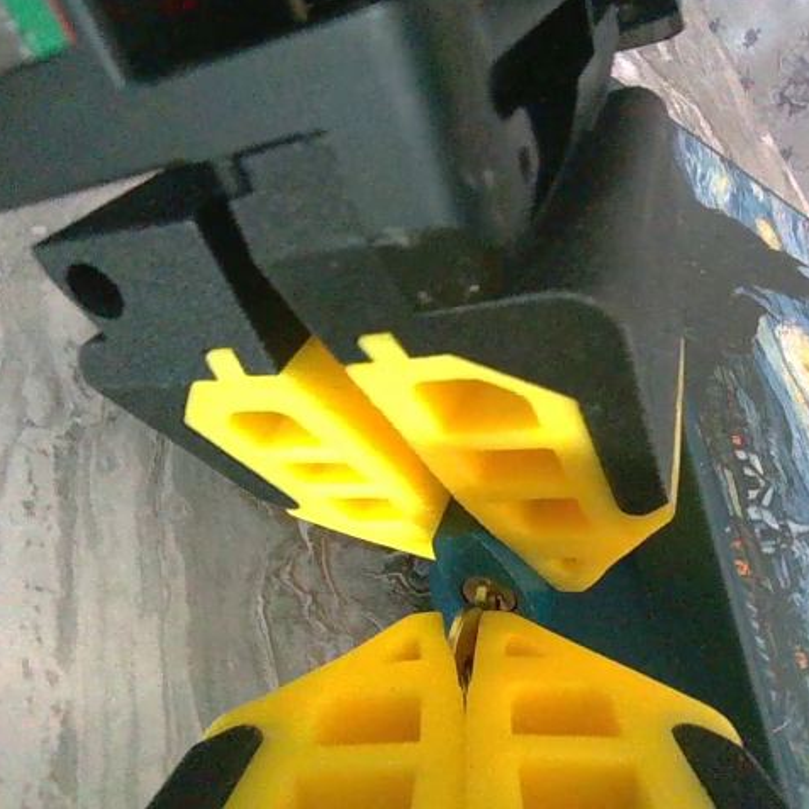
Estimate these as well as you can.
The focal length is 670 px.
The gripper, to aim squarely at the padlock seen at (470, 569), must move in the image up.
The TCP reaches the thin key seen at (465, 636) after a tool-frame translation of 0.0 centimeters to the left, 0.9 centimeters up and 0.6 centimeters back.
